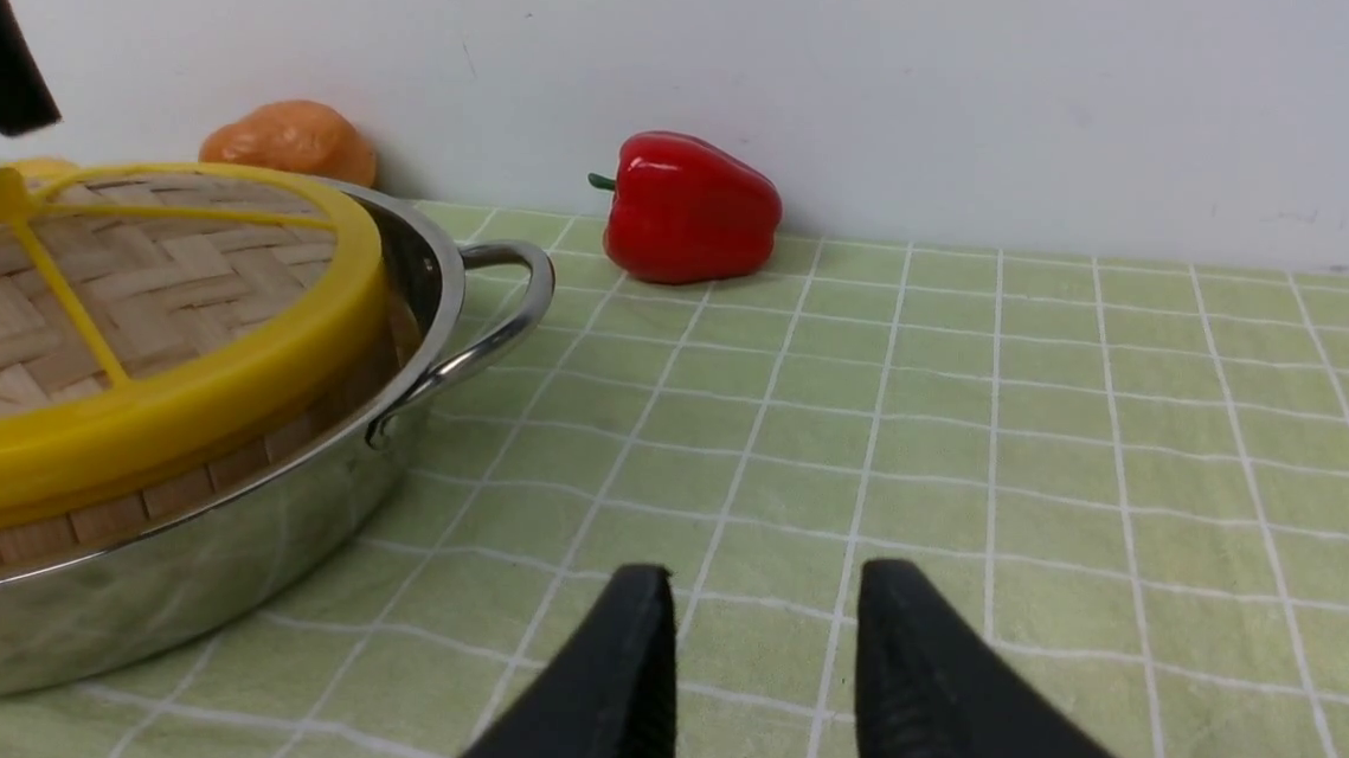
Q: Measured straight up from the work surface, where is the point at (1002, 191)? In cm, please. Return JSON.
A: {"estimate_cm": 3.3}
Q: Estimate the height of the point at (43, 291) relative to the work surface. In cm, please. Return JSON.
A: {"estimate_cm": 10.5}
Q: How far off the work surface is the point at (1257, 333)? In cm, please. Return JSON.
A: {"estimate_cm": 0.0}
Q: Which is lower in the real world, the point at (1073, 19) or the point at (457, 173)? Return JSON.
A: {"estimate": "point at (457, 173)"}
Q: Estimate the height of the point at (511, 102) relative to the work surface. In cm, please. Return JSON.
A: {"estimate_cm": 6.5}
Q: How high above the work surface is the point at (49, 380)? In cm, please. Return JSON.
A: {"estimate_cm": 9.8}
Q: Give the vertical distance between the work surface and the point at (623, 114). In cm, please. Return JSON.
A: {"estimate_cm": 6.2}
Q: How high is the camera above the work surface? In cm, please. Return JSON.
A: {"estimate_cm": 26.3}
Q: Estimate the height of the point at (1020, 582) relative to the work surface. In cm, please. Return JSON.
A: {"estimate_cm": 0.0}
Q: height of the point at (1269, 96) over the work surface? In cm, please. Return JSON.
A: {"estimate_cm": 9.2}
